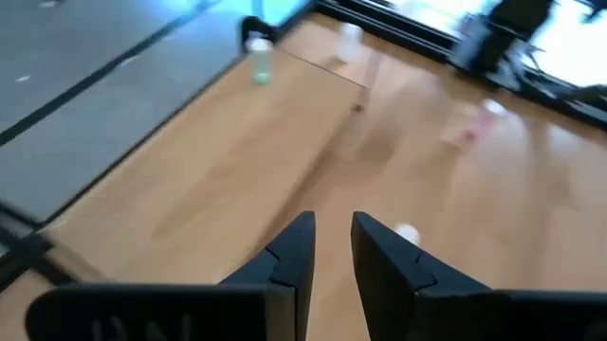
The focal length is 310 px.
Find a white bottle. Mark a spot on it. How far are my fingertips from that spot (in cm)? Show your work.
Where the fingertips would meet: pixel (334, 226), depth ≈ 11.0 cm
White bottle: pixel (351, 29), depth ≈ 54.1 cm
Forward = object depth - fingertip depth = 54.1 - 11.0 = 43.1 cm
Right of the fingertips ≈ 7.0 cm
Down from the fingertips ≈ -27.3 cm
Distance = √(forward² + right² + down²) = √(43.1² + 7.0² + (-27.3)²) = 51.5 cm
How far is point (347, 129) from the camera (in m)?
0.49
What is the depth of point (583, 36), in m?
0.70
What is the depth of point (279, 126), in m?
0.42
